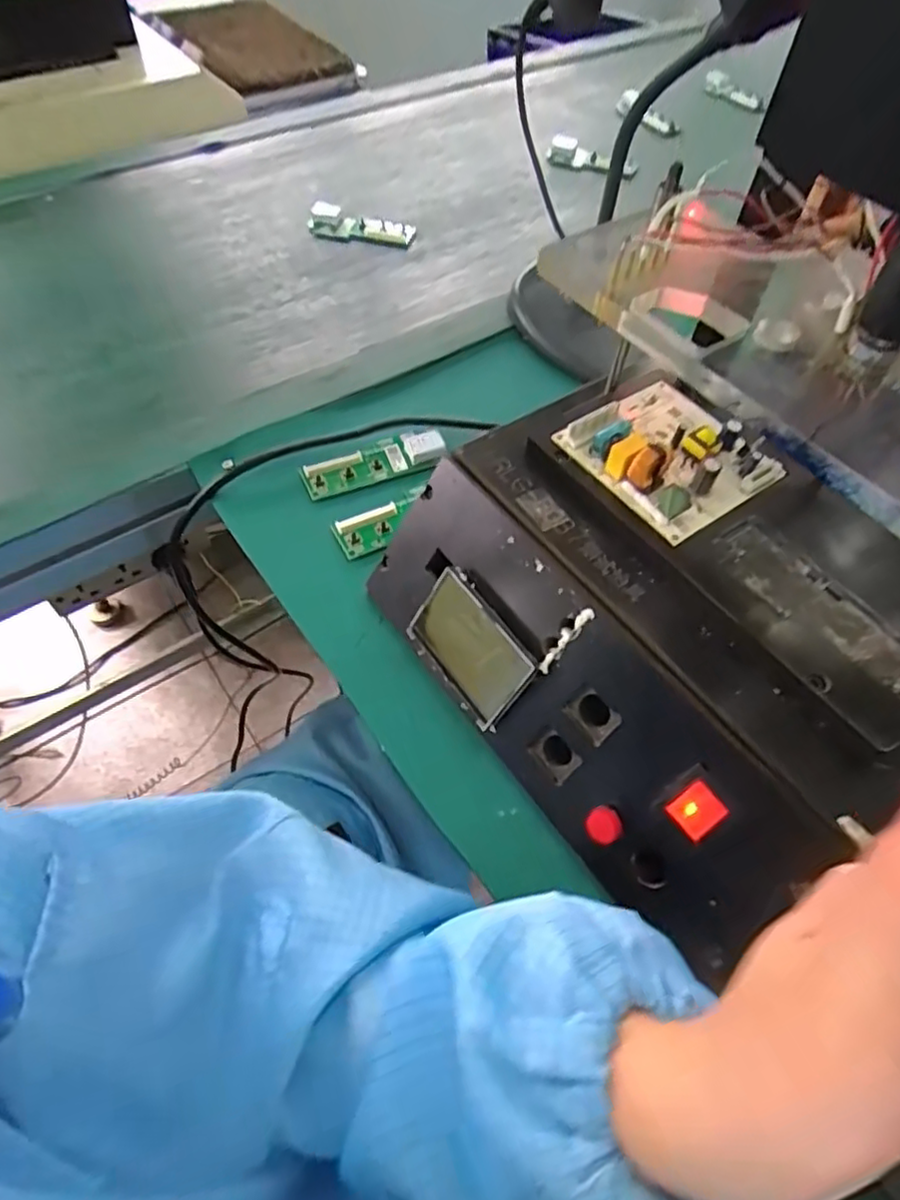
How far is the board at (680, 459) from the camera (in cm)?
34.6
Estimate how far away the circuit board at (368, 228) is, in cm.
65.3
